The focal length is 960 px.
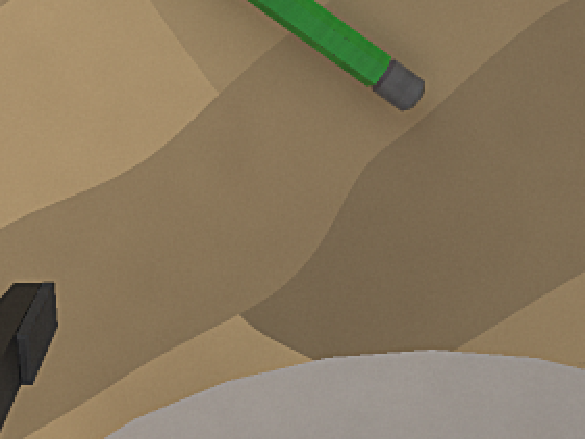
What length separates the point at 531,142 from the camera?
0.192 m

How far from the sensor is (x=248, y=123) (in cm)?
19.1

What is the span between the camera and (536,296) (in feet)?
0.674

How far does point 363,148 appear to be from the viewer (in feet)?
0.632

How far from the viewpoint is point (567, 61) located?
185 mm
